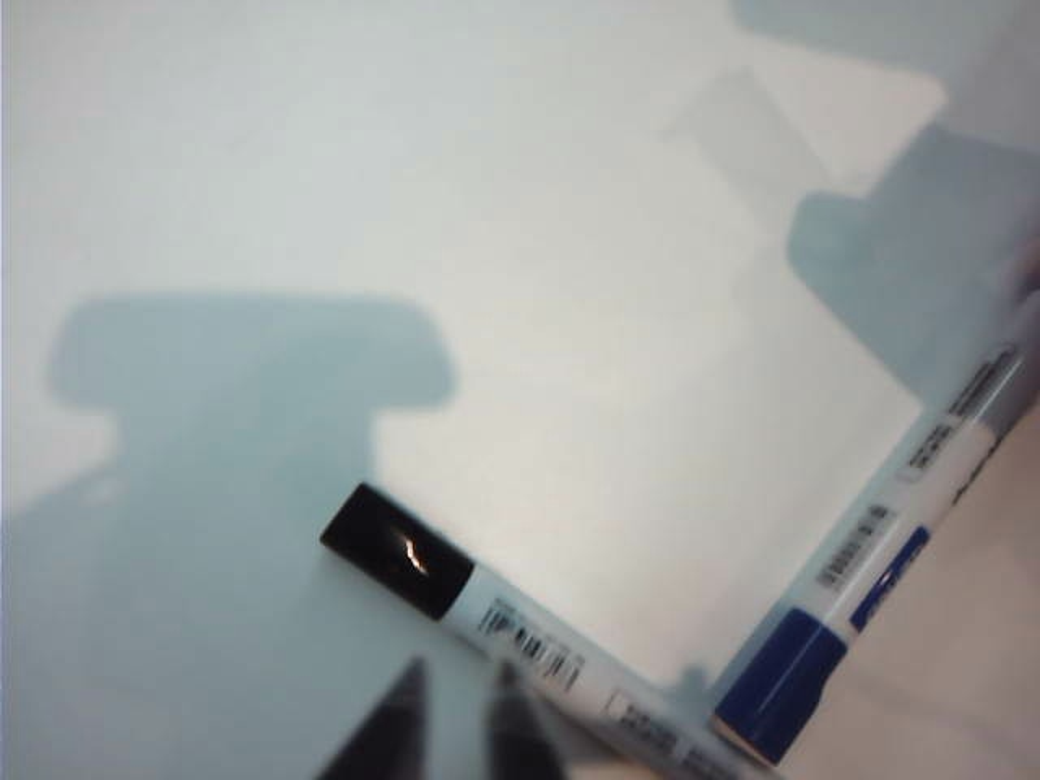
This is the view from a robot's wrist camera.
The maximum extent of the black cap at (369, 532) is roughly 0.031 meters.
